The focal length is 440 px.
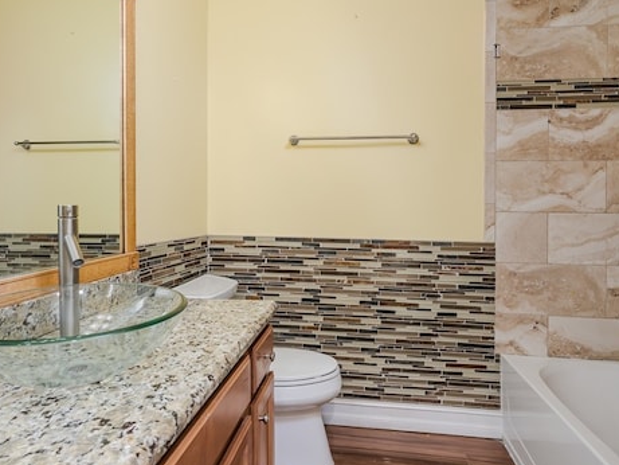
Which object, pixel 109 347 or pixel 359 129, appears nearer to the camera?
pixel 109 347

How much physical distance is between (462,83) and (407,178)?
53 centimetres

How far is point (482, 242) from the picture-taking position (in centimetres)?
227

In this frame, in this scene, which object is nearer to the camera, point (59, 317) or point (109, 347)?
point (109, 347)

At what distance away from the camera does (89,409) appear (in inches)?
26.8

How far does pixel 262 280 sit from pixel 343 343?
528 millimetres

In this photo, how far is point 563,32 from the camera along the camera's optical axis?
221 centimetres

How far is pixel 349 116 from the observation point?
2279 millimetres

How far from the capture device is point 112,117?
1429 mm

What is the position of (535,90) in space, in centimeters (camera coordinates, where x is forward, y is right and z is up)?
(222, 108, 69)

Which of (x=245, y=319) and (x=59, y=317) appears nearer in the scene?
(x=59, y=317)

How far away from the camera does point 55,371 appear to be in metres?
0.71

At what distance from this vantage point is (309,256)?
7.65 ft

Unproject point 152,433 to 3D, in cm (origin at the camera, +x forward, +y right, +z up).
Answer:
(62, -22, -28)

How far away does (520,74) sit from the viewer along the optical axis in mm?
2223

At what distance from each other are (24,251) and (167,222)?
83 centimetres

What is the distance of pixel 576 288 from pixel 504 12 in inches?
54.3

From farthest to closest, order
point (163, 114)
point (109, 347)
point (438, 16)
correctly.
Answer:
point (438, 16) → point (163, 114) → point (109, 347)

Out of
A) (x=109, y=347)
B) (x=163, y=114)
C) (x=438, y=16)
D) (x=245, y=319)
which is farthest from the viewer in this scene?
(x=438, y=16)

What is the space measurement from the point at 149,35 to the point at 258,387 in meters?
1.36

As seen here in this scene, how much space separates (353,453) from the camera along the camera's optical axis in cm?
208

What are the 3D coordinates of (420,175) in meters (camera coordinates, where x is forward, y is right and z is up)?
(2.27, 0.55, 0.29)

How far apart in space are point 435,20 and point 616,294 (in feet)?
5.18
